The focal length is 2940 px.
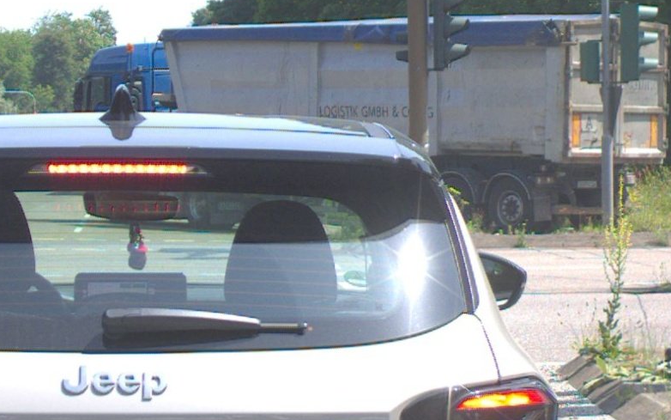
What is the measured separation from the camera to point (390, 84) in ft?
171

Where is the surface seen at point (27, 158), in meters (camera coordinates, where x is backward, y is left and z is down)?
(-5.17, 0.54, -0.09)

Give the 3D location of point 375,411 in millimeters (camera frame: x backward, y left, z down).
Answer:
(-4995, -67, 340)

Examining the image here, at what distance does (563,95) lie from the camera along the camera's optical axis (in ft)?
162

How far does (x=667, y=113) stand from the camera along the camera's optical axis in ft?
162

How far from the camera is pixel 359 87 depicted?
52.7m

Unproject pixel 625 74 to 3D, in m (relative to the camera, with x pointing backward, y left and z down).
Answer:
(-42.76, -4.21, -1.95)

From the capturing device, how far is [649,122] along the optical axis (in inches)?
1938

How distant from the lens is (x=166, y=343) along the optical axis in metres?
7.34

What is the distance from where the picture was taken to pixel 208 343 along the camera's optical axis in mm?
7400

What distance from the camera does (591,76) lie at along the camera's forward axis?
1922 inches

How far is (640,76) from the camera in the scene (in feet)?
161
